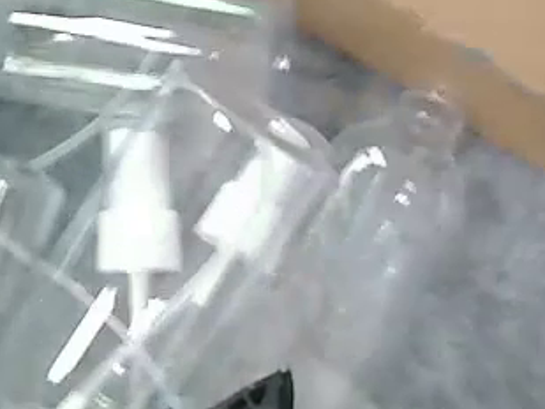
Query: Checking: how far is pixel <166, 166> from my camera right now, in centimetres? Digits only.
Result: 23.2
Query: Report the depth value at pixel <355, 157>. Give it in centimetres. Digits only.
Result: 24.7
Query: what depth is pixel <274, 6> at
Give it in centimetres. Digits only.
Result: 23.8
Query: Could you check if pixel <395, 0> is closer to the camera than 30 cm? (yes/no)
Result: Yes
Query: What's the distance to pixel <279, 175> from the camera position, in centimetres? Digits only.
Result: 23.2
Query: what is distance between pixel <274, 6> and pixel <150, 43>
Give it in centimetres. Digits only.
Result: 3.7
